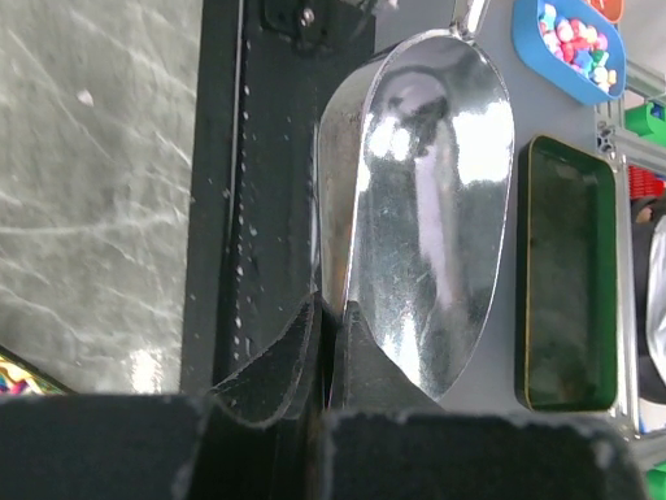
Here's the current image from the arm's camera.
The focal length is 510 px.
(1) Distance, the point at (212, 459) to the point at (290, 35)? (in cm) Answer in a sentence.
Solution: Measured point to point, the point at (212, 459) and the point at (290, 35) are 43.4 centimeters apart.
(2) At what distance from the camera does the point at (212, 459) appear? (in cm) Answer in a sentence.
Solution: From where the picture was taken, the point at (212, 459) is about 3.8 centimeters away.
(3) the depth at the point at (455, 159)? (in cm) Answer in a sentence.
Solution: The camera is separated from the point at (455, 159) by 14.7 centimeters.
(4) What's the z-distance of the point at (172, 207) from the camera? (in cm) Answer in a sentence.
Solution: The distance between the lens and the point at (172, 207) is 36.7 centimeters.
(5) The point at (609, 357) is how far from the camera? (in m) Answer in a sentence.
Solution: In camera coordinates, the point at (609, 357) has a depth of 0.625 meters.
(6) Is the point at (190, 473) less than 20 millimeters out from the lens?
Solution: No.
